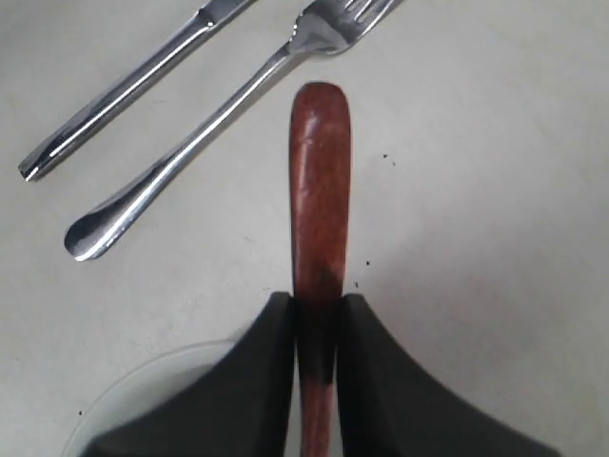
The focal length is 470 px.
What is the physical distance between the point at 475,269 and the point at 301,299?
101 millimetres

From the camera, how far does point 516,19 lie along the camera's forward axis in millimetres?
187

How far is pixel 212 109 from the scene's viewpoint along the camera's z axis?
208mm

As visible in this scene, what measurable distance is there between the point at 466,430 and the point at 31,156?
8.90 inches

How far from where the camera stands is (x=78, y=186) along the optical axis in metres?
0.22

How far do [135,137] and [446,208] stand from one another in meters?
0.14

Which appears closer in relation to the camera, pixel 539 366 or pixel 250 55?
pixel 539 366

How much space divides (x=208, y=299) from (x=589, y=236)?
152 millimetres

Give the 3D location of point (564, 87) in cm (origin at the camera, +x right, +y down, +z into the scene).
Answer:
(10.0, -4.7, 18.2)

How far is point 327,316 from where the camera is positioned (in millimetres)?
108

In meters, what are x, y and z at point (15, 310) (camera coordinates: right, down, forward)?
(-0.134, 0.047, 0.221)

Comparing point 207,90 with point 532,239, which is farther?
point 207,90

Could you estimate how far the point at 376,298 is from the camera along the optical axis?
0.19m

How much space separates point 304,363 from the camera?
11.8cm

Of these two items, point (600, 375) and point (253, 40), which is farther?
point (253, 40)

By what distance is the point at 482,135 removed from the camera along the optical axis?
7.30 inches

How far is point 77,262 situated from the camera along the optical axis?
0.708 feet

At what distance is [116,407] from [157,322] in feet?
0.18

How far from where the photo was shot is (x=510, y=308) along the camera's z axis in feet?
0.58

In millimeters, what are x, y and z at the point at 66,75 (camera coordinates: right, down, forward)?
(-112, -63, 224)

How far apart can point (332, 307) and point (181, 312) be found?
0.380 feet
